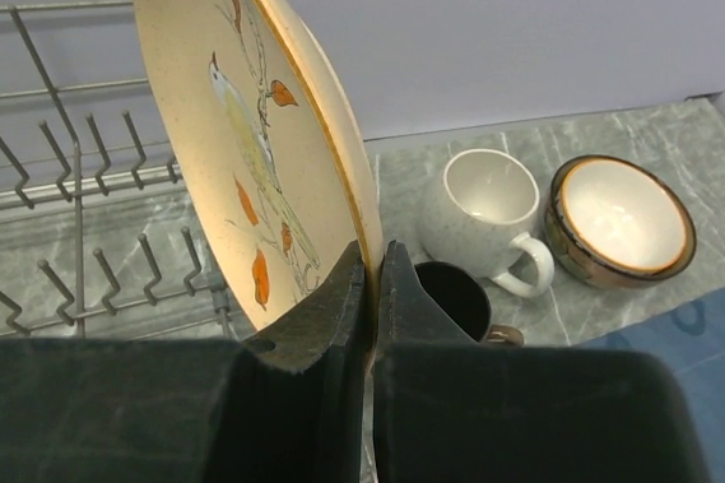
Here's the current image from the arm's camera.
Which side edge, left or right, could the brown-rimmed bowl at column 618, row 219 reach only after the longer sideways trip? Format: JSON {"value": "left"}
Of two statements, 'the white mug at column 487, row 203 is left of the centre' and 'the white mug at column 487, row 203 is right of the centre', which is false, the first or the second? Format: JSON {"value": "the first"}
